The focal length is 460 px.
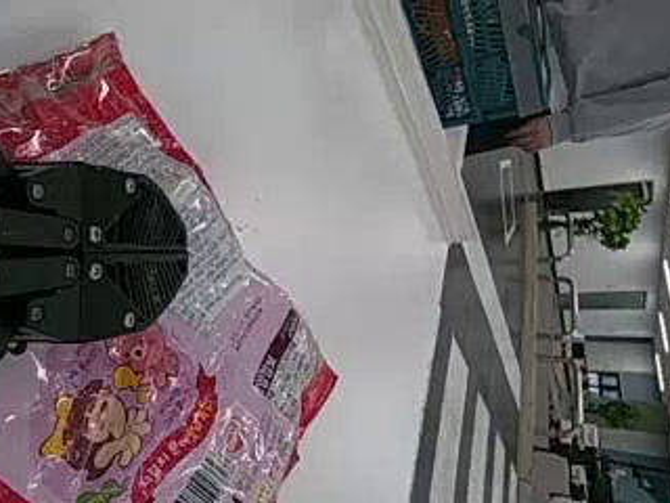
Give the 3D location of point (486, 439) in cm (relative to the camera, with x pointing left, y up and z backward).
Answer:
(-141.2, -174.7, -424.8)

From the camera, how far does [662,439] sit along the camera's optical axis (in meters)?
12.539

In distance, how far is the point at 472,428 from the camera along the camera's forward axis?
12.489 feet

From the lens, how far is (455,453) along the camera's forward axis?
3349 millimetres

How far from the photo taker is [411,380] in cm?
54.6

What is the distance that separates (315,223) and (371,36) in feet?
0.830

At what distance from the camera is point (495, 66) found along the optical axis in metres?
0.615

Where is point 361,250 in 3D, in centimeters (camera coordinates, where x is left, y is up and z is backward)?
(-2.6, 0.1, -45.7)

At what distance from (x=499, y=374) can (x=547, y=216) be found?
4.800 metres

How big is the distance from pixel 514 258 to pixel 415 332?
20.954 feet

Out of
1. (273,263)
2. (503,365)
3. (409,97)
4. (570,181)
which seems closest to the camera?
(273,263)

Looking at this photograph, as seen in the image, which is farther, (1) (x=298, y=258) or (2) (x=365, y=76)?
(2) (x=365, y=76)

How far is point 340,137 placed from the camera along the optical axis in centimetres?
43.6

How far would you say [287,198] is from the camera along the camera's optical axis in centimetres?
35.5

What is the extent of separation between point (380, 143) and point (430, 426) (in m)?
2.730

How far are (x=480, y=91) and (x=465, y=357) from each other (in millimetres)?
3443

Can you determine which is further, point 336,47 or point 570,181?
point 570,181

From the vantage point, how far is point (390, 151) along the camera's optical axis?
0.545m

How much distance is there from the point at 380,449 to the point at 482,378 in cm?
419.8

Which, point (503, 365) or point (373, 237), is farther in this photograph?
point (503, 365)

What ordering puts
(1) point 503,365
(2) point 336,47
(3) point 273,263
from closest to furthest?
(3) point 273,263 → (2) point 336,47 → (1) point 503,365

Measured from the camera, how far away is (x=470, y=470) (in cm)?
366.9

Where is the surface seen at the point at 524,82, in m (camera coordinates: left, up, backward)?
(-0.255, 0.228, -0.613)
